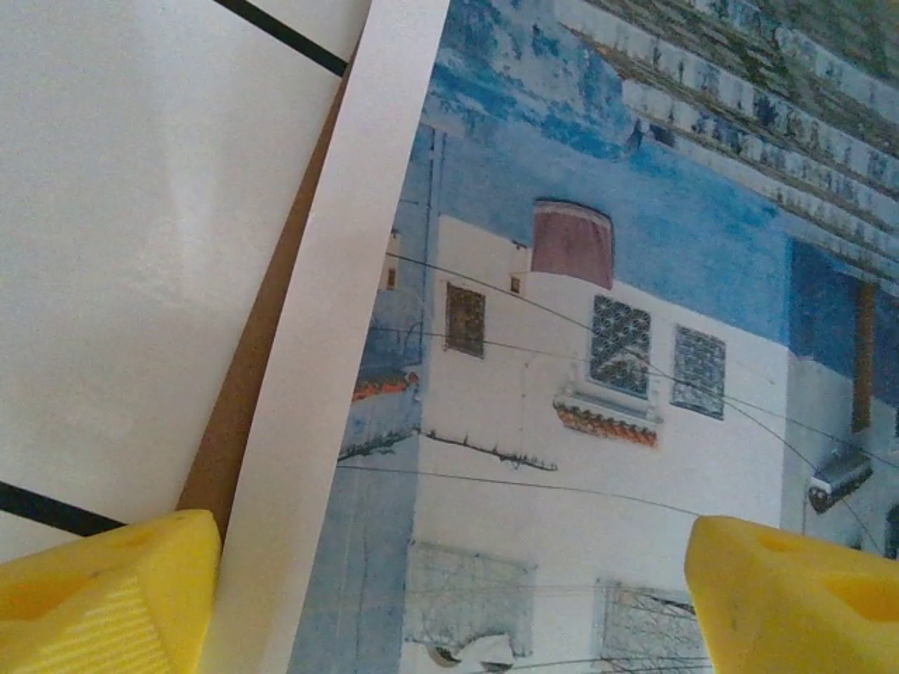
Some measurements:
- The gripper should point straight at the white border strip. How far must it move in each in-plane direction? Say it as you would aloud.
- Left by one inch, up by one inch.
